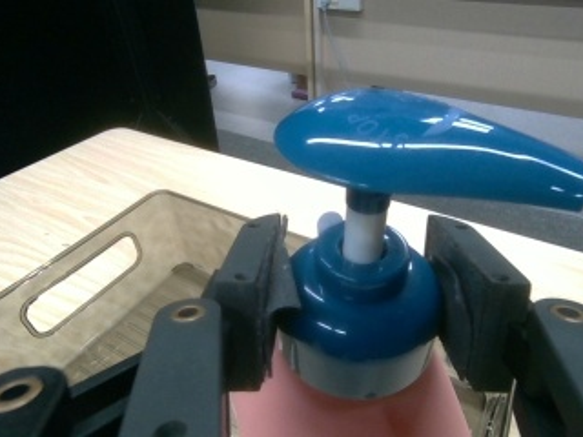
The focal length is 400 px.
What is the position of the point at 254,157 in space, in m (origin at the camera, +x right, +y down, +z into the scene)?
(-0.161, -0.269, 1.756)

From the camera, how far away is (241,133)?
1950 millimetres

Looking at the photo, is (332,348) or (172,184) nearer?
(332,348)

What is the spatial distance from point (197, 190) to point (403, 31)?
1146mm

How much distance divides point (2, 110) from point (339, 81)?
106.6cm

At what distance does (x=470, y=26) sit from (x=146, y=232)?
1.260 meters

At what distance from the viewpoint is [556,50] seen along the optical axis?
1.107 meters

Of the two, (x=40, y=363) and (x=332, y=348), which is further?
(x=40, y=363)

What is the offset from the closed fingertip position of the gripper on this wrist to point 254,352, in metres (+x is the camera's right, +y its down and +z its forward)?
(-0.022, 0.017, -0.042)

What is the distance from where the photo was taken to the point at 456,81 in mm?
1294

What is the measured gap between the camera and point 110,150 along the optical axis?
52.9 centimetres

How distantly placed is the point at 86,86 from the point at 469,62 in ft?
3.850

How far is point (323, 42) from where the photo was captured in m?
1.473

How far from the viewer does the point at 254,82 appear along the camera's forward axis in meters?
2.482

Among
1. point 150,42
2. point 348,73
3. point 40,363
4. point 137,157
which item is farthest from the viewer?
point 348,73

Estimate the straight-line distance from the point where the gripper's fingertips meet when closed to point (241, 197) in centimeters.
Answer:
32.2

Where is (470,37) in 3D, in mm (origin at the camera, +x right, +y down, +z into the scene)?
(563, -569, 1201)

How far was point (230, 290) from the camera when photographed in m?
0.070

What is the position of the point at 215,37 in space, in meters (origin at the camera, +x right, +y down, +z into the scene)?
(-0.329, -0.797, 1.757)

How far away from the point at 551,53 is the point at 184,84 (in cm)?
111.4

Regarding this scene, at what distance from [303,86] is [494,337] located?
2332mm

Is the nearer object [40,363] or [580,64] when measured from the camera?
[40,363]

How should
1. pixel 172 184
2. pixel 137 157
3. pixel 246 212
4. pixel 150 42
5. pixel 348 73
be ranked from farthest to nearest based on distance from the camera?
pixel 348 73 → pixel 150 42 → pixel 137 157 → pixel 172 184 → pixel 246 212

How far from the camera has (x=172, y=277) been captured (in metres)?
0.332

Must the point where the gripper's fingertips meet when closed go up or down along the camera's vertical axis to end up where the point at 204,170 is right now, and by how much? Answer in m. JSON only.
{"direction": "up", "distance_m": 0.063}

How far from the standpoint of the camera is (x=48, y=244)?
38.3cm

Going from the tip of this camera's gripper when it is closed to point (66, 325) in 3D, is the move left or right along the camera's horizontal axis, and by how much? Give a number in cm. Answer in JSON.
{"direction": "left", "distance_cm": 16.2}
